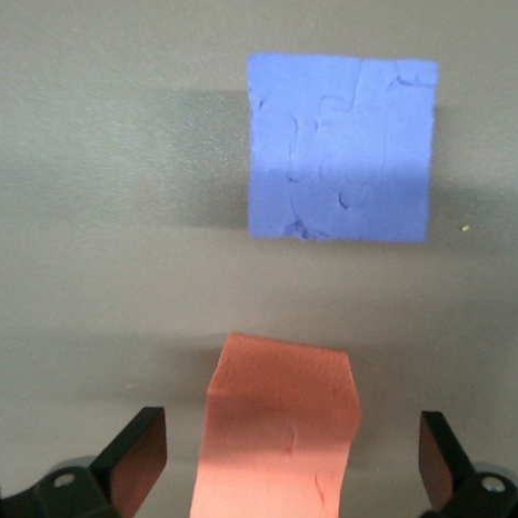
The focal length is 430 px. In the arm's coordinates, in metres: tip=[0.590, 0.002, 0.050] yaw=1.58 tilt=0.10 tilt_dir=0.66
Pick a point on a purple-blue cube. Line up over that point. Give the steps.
Purple-blue cube: at (342, 147)
Spot straight below the gripper: (293, 433)
Offset right in the image ≈ 0.019 m
Offset up in the image ≈ 0.105 m
Image right, in the arm's axes = (cos(yaw), sin(yaw)) = (cos(1.58), sin(1.58)) = (-0.009, 1.000)
Image up, in the arm's axes = (-sin(yaw), cos(yaw)) = (-1.000, -0.009)
Move = offset right × image right + offset up × image up = 0.019 × (-0.009, 1.000) + 0.105 × (-1.000, -0.009) = (-0.105, 0.018) m
New position = tip + move = (0.590, 0.002) + (-0.105, 0.018) = (0.485, 0.020) m
Distance to move = √((-0.105)² + 0.018²) = 0.107 m
Lined up before moving (within 0.02 m)? 0.107 ≥ 0.02, so no
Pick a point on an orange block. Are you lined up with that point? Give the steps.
Orange block: at (282, 388)
Spot straight below the gripper: (293, 433)
Offset right in the image ≈ -0.004 m
Offset up in the image ≈ 0.013 m
Image right, in the arm's axes = (cos(yaw), sin(yaw)) = (cos(1.58), sin(1.58)) = (-0.009, 1.000)
Image up, in the arm's axes = (-sin(yaw), cos(yaw)) = (-1.000, -0.009)
Move = offset right × image right + offset up × image up = -0.004 × (-0.009, 1.000) + 0.013 × (-1.000, -0.009) = (-0.013, -0.004) m
New position = tip + move = (0.590, 0.002) + (-0.013, -0.004) = (0.577, -0.002) m
Distance to move = √((-0.013)² + (-0.004)²) = 0.014 m
Lined up (within 0.02 m)? 0.014 < 0.02, so yes
